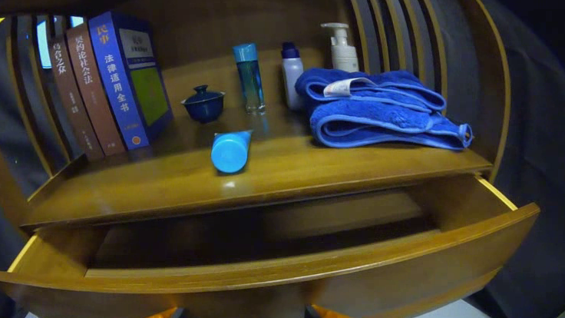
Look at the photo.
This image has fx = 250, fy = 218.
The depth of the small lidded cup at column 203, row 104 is 36.9 cm.
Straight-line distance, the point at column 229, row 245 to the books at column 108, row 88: 30.4 cm.
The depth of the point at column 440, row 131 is 22.8 cm.
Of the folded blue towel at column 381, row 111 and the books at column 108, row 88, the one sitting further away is the books.
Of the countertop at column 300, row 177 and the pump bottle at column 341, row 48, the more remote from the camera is the pump bottle.
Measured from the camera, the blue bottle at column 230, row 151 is 20.6 cm away.
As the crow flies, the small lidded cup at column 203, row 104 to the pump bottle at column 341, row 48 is 25.6 cm.
